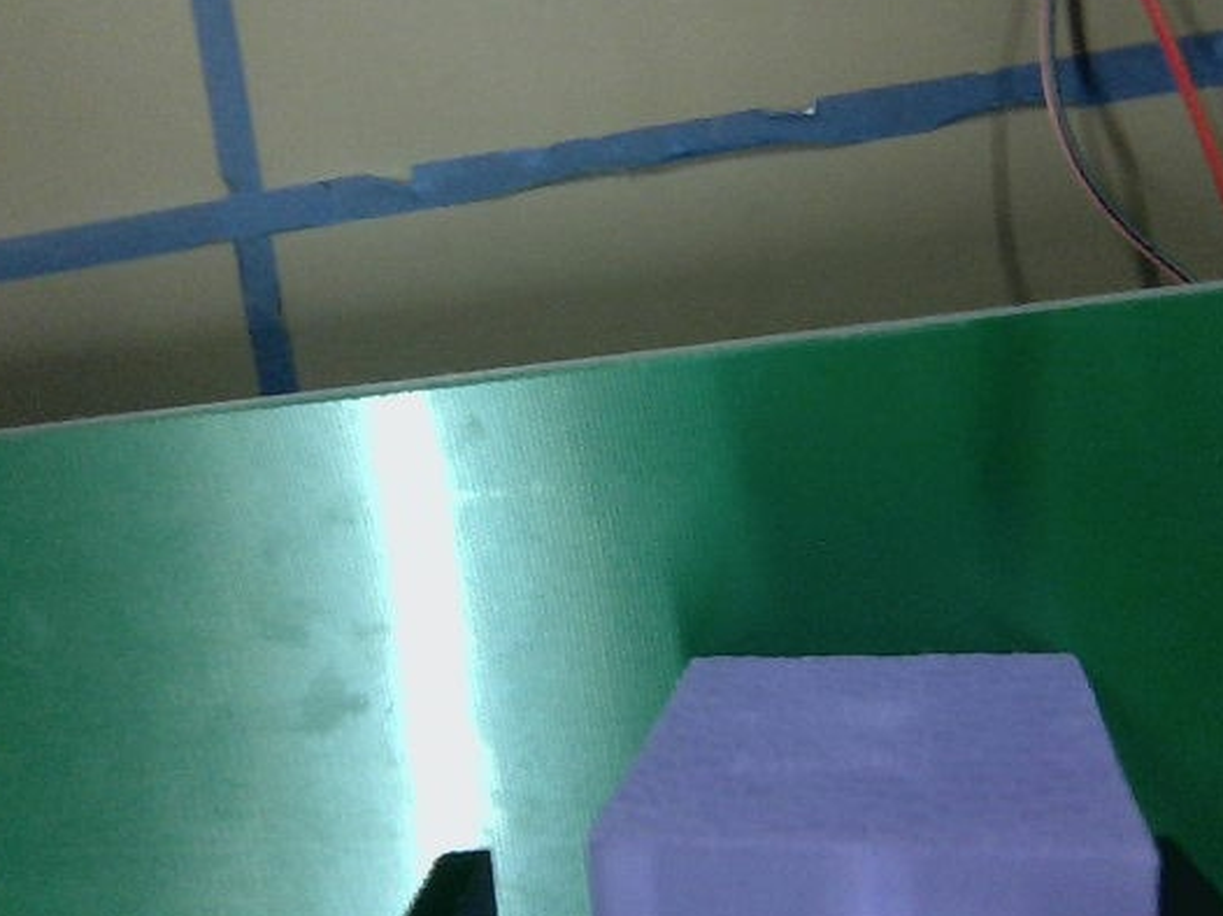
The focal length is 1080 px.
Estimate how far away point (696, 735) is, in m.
0.14
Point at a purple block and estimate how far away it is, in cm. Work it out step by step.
Pixel: (873, 847)
Opposite edges: (591, 847), (1156, 847)
Apparent size = 1156 − 591 = 565 px
Physical size ≈ 6.2 cm
Distance from the camera = focal length × physical size / apparent size = 1080 × 6.2 / 565 = 11.9 cm
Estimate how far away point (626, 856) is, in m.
0.12
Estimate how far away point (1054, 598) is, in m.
0.16
